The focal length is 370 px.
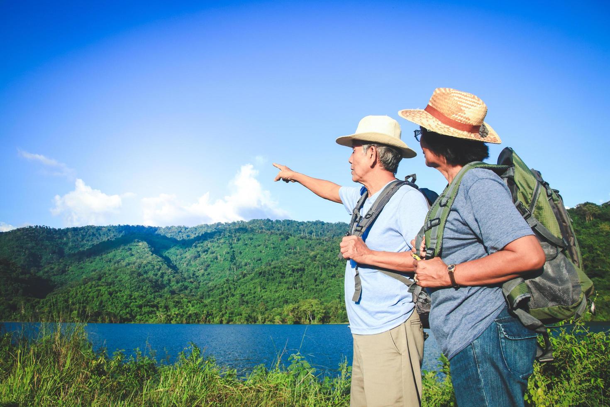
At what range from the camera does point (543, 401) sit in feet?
11.3

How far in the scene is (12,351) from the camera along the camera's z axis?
5020 mm

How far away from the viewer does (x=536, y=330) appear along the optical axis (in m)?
1.36

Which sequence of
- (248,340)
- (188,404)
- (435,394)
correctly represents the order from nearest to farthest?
(188,404) < (435,394) < (248,340)

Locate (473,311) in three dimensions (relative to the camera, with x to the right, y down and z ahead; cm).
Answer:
(65, 42, 142)

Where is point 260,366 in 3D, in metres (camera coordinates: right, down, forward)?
(-0.68, 2.49, 5.64)

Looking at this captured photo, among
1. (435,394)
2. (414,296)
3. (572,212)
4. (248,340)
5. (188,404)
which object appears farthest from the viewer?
(248,340)

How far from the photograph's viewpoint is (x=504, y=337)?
1358 millimetres

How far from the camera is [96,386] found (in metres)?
4.04

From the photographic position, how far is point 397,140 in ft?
7.63

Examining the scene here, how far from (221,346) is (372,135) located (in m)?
39.0

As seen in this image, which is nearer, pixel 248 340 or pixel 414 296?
pixel 414 296

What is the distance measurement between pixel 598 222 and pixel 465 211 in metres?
45.5

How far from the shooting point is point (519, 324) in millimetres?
1374

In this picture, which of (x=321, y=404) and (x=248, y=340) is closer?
(x=321, y=404)

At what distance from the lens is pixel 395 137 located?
2365mm

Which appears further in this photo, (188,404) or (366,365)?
(188,404)

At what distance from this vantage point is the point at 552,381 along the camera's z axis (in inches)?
154

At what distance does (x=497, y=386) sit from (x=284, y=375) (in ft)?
11.8

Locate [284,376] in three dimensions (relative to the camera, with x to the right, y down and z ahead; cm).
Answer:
(-26, 212, 449)

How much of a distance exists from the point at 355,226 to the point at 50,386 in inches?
137

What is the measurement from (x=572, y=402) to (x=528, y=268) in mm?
3072

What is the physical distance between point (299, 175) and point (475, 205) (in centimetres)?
193
